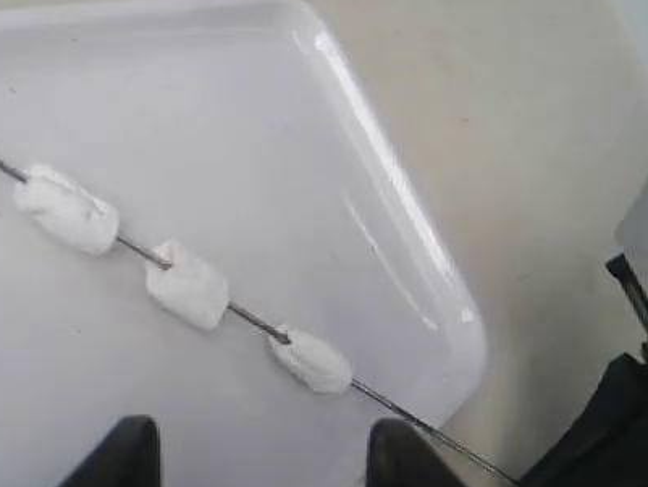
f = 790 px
Question: Work out how far point (x=285, y=329) is from the camera's viewpoint. (in inches) Roughly is fine.
Answer: 11 inches.

Question: What's the distance to point (x=411, y=80) from the camera position (inches)? Roughly is fine.
Answer: 17 inches.

Question: Please identify which of point (x=42, y=338) and point (x=149, y=160) is nearest the camera.
Answer: Point (x=42, y=338).

Question: Which is the more distant of point (x=354, y=212) and point (x=181, y=372)?
Answer: Point (x=354, y=212).

Question: Depth of point (x=168, y=165) from the viewer (inches)? Roughly is fine.
Answer: 11 inches.

Question: Calculate the distance from point (x=181, y=372) to point (x=168, y=165). (in inches) Roughly is fine.
Answer: 3 inches.

Question: What is the direct line distance between point (x=42, y=338) and point (x=411, y=80) (inches)? Roughly is fine.
Answer: 11 inches.

